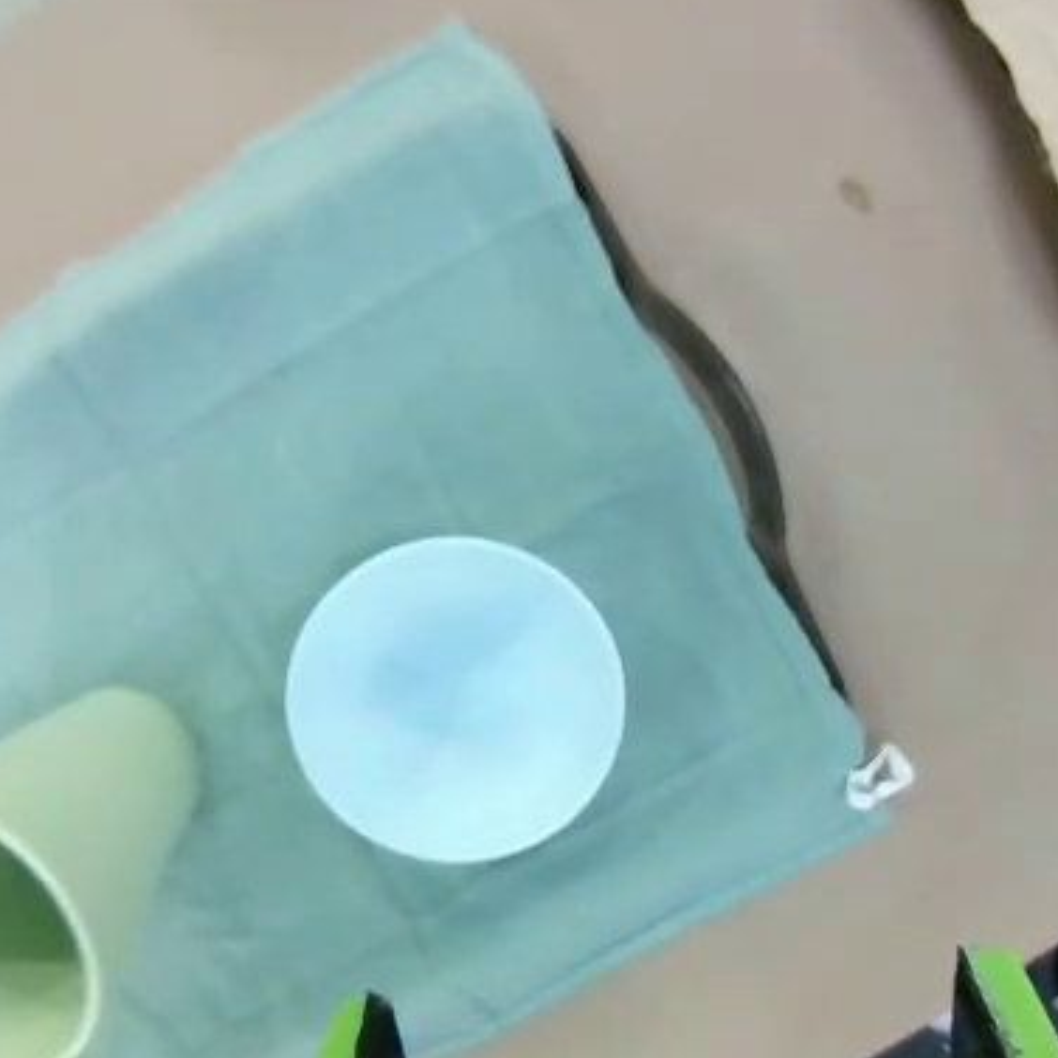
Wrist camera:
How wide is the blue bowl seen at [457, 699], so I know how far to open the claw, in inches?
Somewhere near 4.5 inches.
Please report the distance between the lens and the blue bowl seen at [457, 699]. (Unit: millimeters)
340 millimeters.
